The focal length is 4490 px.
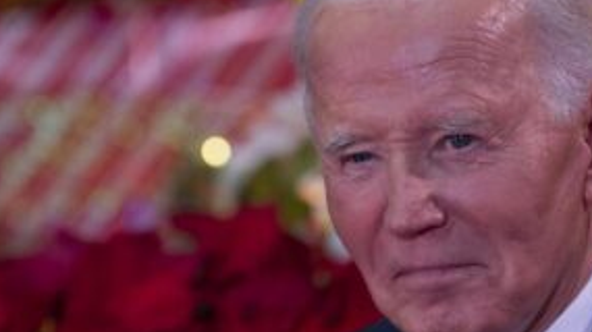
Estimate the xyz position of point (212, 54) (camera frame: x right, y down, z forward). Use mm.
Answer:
(-239, -320, 12949)

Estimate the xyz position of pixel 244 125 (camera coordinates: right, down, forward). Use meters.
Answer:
(-0.14, -0.11, 11.96)

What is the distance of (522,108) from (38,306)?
4.49 ft

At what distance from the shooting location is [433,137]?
9.83 ft

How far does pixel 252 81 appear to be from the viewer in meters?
12.7

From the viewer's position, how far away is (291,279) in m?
4.21

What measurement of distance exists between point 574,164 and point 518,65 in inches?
4.5

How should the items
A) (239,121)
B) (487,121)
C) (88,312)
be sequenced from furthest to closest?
(239,121) → (88,312) → (487,121)

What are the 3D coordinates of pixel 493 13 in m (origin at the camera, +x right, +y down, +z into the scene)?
(0.13, -0.10, 2.97)

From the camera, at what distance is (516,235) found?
3.02 meters

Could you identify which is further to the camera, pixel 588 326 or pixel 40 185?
pixel 40 185

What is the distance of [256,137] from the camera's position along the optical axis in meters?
9.85

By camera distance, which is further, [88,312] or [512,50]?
[88,312]

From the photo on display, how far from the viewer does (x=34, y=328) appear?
428 centimetres

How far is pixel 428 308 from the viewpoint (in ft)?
10.0

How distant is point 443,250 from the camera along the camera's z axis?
3000 mm

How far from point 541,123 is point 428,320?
16cm

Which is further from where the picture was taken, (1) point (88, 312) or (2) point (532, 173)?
(1) point (88, 312)

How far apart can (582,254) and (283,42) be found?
9641mm

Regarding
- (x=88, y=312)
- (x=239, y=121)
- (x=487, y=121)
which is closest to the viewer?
(x=487, y=121)

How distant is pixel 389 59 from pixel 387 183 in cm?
9

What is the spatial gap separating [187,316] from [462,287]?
116 centimetres

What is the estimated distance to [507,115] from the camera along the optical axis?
298cm
